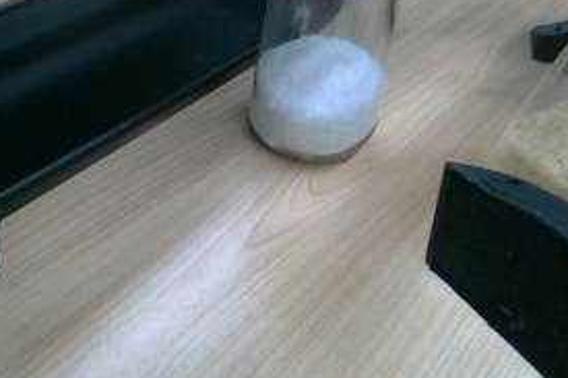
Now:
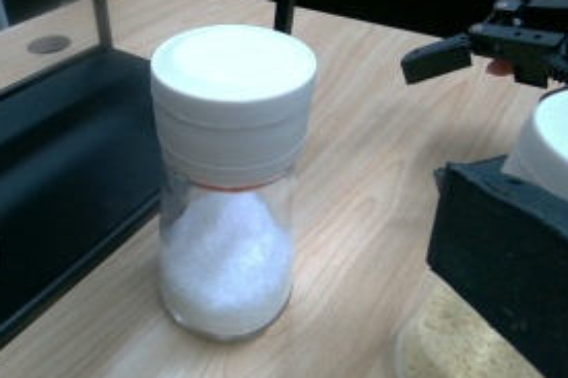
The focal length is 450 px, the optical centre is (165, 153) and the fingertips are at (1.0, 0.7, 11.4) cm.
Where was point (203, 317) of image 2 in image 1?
[295, 130]
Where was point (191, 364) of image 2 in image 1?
[277, 177]
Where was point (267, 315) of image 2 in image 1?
[355, 133]
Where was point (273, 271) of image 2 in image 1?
[366, 90]
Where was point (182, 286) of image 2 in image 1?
[277, 100]
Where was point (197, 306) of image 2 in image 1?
[290, 118]
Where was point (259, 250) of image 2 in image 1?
[353, 72]
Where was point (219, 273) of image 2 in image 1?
[314, 90]
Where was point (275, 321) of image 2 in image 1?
[359, 148]
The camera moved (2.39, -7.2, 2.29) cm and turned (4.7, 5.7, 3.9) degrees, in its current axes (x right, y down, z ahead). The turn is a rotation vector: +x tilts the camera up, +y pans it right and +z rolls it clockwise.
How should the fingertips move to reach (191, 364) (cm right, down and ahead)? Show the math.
Match in image 1: (277, 177)
Lens distortion: small
With the camera's turn undone = (277, 177) rotated by (-4.7, -5.7, -3.9) degrees = (234, 207)
Disparity in y = 207 - 364 = -157 px
Pixels from centre = 207 - 153 = 54 px
Depth = (focal length × move down - pixels from centre × move ahead) / disparity = (450 × (-7.2) - 54 × 2.29) / (-157) = (-3240 - 123.66) / (-157) = -3363.66 / (-157) = 21.4 cm
Right of the camera = (x - centre x) × depth / focal length = (191 - 165) × 21.4 / 450 = 1.2 cm
Down from the camera = (y - centre y) × depth / focal length = (364 - 153) × 21.4 / 450 = 10.0 cm
From the fingertips = (right, down, depth) - fingertips = (1.2, 10.0, 21.4) - (1.0, 0.7, 11.4) = (0.2, 9.3, 10.0) cm
Between the fingers? no
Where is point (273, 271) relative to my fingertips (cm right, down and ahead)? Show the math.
Match in image 1: (366, 90)
Lens distortion: small
With the camera's turn undone = (366, 90) rotated by (-4.7, -5.7, -3.9) degrees = (310, 118)
Disparity in y = 118 - 271 = -153 px
Pixels from centre = 118 - 153 = -35 px
Depth = (focal length × move down - pixels from centre × move ahead) / disparity = (450 × (-7.2) - (-35) × 2.29) / (-153) = (-3240 - (-80.15)) / (-153) = -3159.85 / (-153) = 20.7 cm
Right of the camera = (x - centre x) × depth / focal length = (273 - 165) × 20.7 / 450 = 5.0 cm
Down from the camera = (y - centre y) × depth / focal length = (271 - 153) × 20.7 / 450 = 5.4 cm
From the fingertips = (right, down, depth) - fingertips = (5.0, 5.4, 20.7) - (1.0, 0.7, 11.4) = (4.0, 4.7, 9.3) cm
Between the fingers? no
